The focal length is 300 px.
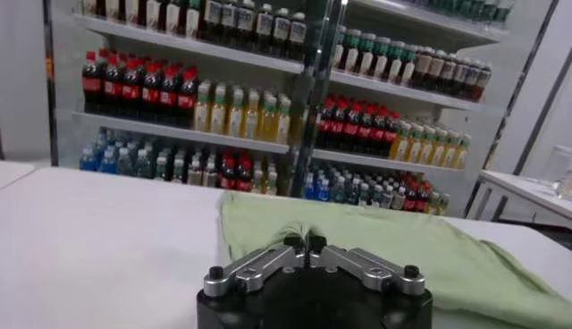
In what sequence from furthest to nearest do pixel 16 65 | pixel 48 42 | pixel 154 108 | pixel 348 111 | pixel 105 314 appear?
pixel 16 65, pixel 348 111, pixel 154 108, pixel 48 42, pixel 105 314

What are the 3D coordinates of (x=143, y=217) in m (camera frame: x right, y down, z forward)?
(-0.229, 0.078, 0.471)

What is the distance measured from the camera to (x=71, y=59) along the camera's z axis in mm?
1142

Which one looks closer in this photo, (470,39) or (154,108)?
(154,108)

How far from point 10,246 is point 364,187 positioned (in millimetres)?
1362

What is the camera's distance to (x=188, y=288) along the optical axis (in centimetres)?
35.8

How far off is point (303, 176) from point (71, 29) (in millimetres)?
1080

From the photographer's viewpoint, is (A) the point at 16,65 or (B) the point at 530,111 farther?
(B) the point at 530,111

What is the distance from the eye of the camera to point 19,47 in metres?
1.599

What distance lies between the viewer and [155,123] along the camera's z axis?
1.229m

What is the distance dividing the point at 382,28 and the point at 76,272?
1683mm

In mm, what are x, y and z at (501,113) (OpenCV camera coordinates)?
(1061, -276, 1437)

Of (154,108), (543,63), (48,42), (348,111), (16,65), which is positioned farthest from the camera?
(543,63)

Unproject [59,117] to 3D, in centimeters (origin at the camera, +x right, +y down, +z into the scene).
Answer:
(-86.5, -19.7, 111.3)

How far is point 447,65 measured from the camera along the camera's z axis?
142.8cm

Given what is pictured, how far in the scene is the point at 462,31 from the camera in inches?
56.46

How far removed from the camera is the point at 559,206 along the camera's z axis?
1.093 m

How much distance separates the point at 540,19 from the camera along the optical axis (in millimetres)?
1319

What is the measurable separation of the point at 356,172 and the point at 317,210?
1117mm

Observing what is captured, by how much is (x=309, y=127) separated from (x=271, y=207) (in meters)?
0.735

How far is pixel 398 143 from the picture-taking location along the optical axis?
1.478 m

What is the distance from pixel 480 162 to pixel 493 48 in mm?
606

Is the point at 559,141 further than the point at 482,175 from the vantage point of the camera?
Yes
